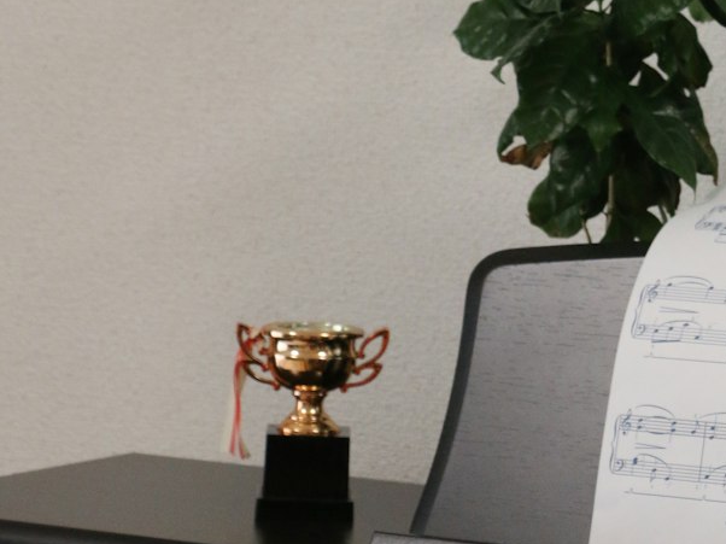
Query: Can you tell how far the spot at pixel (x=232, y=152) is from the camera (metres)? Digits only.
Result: 2.219
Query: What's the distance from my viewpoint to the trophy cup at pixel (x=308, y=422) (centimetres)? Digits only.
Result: 183.6
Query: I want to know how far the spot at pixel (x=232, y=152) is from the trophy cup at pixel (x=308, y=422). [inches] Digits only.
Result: 17.0
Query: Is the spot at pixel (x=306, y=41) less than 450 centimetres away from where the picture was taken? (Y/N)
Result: Y
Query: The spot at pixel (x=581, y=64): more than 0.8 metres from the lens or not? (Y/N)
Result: Y
